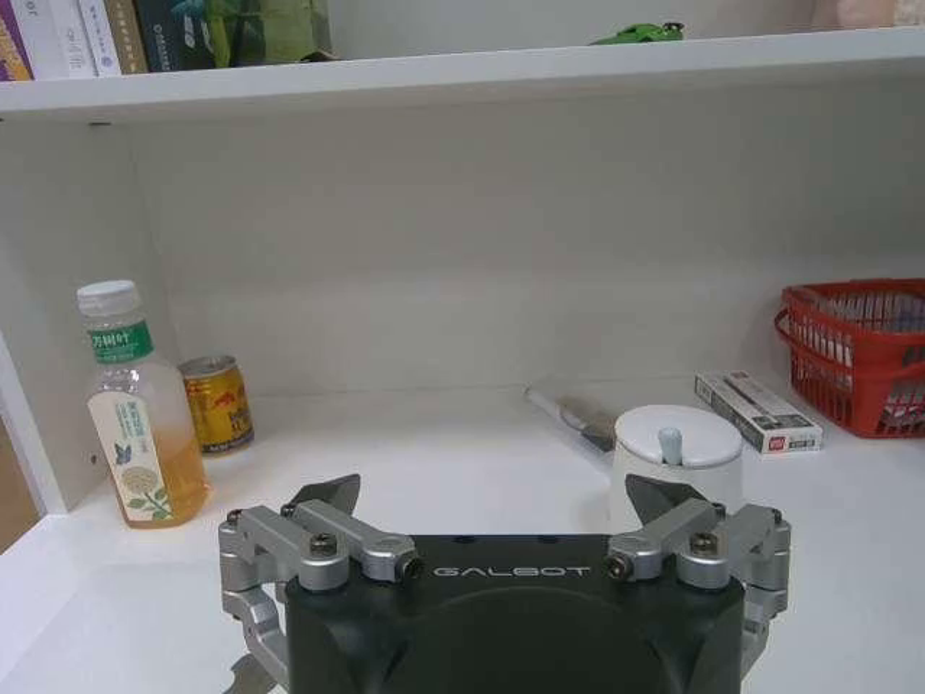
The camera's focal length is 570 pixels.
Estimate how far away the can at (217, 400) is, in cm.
58.2
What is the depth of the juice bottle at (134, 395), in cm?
46.6
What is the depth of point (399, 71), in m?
0.374
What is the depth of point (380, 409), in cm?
67.5
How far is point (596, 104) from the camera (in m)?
0.601
